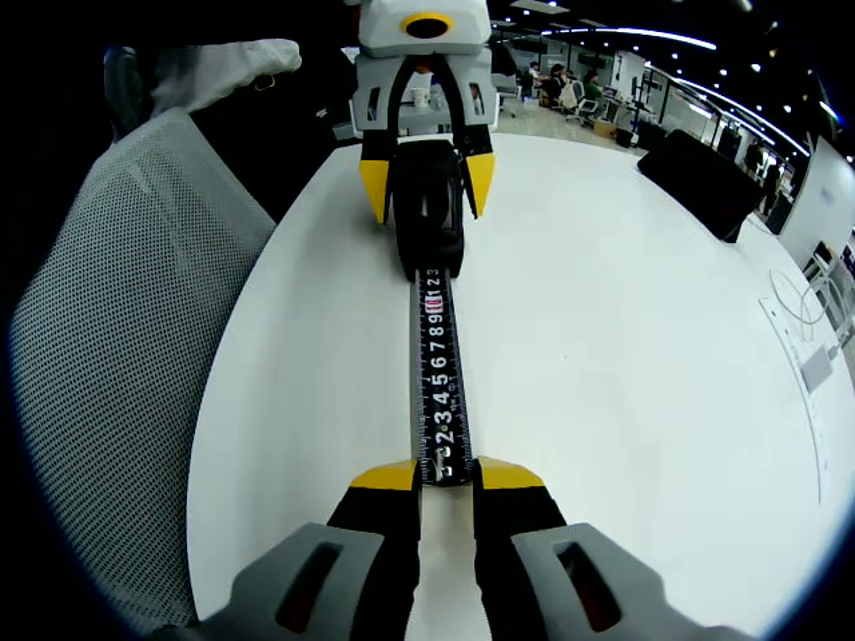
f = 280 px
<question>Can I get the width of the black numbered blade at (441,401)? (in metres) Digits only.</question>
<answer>0.022</answer>
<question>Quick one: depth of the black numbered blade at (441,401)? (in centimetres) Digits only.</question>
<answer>13.6</answer>
